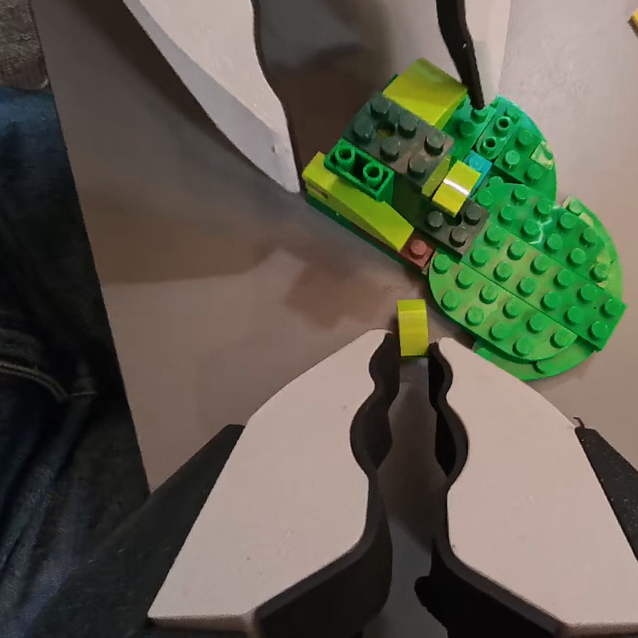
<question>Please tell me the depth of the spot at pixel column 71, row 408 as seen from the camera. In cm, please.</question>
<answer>28.1 centimetres</answer>
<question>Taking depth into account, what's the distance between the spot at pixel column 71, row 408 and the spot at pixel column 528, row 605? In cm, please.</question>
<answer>26.8 centimetres</answer>
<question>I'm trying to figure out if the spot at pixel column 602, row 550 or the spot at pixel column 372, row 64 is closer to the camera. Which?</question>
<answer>the spot at pixel column 602, row 550</answer>
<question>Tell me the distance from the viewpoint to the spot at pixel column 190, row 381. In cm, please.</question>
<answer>14.9 centimetres</answer>
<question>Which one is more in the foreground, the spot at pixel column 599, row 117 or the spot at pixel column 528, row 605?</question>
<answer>the spot at pixel column 528, row 605</answer>
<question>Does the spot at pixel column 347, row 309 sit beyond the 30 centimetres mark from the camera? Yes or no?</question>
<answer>no</answer>
